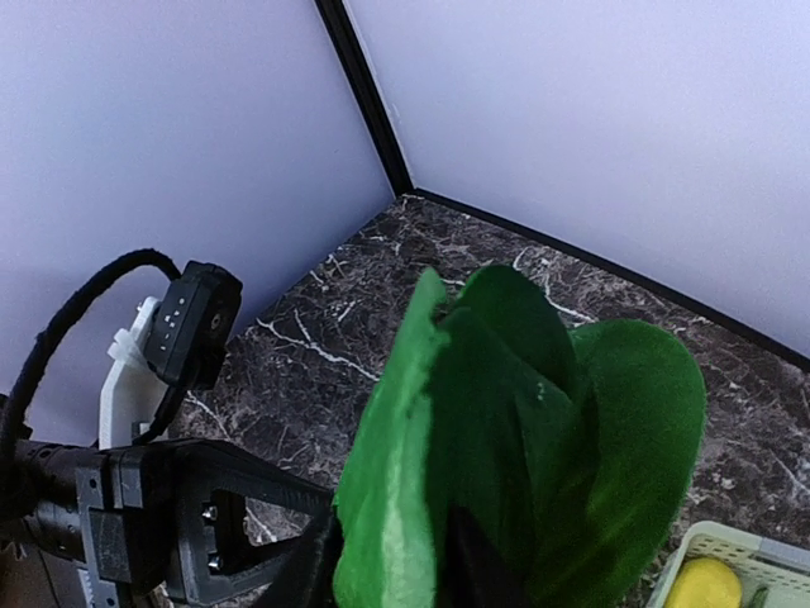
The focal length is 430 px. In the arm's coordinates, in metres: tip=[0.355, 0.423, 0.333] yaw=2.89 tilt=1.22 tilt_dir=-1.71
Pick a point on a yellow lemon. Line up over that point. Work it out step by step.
Yellow lemon: at (706, 583)
Spot straight below the gripper: (395, 525)
Offset right in the picture ≈ 0.166 m
Offset up in the picture ≈ -0.028 m
Picture right, in the arm's axes = (cos(yaw), sin(yaw)) = (cos(2.89), sin(2.89)) = (-0.969, 0.249)
Picture up, in the arm's axes = (-sin(yaw), cos(yaw)) = (-0.249, -0.969)
Move = offset right × picture right + offset up × picture up = 0.166 × (-0.969, 0.249) + (-0.028) × (-0.249, -0.969) = (-0.154, 0.068) m
Goal = tip + move = (0.355, 0.423) + (-0.154, 0.068) = (0.201, 0.491) m
Length of the move = √((-0.154)² + 0.068²) = 0.168 m
Lined up before moving (within 0.02 m)? 0.168 ≥ 0.02, so no
